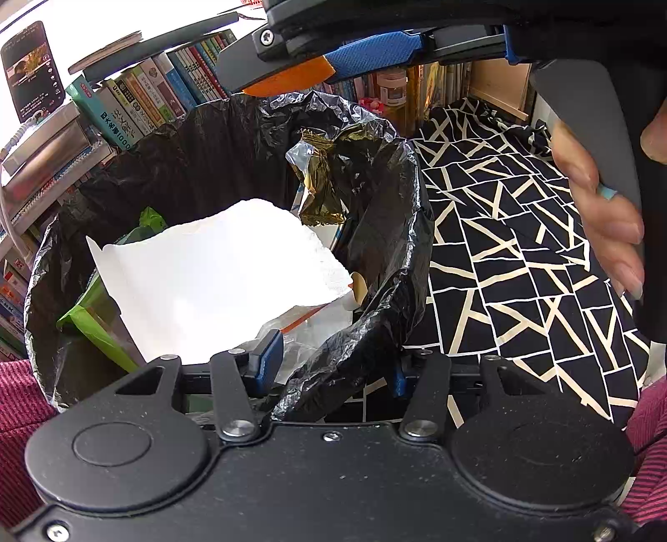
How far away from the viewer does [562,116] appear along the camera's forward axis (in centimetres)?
6.5

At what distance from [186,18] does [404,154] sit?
485 mm

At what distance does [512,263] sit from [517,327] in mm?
99

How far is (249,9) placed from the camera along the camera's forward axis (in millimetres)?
344

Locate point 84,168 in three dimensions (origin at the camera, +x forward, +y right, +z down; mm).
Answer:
(239, -260, -101)

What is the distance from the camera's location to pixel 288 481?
0.150ft

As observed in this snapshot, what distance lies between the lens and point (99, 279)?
7.71 inches

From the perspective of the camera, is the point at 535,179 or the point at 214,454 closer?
the point at 214,454

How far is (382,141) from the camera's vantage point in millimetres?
170

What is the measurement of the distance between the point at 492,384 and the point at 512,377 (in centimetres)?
1.2

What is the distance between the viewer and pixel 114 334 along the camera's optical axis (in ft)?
0.64

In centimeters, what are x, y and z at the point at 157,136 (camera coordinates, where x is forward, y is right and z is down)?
(24.7, -16.7, -12.2)

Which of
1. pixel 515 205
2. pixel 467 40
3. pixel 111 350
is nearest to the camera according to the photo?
pixel 467 40

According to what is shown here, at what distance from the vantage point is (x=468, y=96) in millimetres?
597

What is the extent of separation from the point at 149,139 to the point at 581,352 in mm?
533

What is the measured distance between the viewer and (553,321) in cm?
31.5

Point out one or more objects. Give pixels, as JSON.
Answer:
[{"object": "bin bag", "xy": [375, 234]}]

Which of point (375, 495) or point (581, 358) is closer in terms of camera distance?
point (375, 495)
